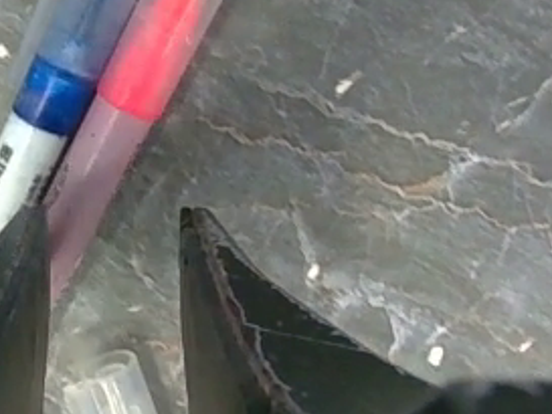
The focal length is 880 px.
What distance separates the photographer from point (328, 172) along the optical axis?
16.0cm

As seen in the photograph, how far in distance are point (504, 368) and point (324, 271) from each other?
37 mm

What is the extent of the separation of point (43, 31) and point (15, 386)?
7.7 centimetres

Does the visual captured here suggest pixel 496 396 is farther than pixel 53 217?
No

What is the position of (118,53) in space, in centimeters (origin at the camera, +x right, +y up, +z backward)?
(-2.7, 2.6, -14.5)

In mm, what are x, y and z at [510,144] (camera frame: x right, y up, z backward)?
(39, 11, -159)

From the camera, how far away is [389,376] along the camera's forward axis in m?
0.083

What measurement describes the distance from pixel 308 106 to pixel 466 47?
2.8 centimetres

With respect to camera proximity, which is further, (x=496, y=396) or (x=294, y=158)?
(x=294, y=158)

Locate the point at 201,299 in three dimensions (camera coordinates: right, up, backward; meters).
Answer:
(-0.010, -0.011, -0.110)

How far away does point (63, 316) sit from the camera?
0.167 metres

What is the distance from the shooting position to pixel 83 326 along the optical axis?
168 millimetres

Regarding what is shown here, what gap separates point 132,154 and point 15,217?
0.096ft

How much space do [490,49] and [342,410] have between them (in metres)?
0.096

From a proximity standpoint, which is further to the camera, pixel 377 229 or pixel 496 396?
pixel 377 229

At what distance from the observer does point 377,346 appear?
170 millimetres

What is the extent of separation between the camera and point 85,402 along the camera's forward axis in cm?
17.2

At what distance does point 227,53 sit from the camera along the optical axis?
153mm

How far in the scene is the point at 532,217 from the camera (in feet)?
0.534

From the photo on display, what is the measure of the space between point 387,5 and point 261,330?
76 mm

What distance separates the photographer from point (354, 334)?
169mm
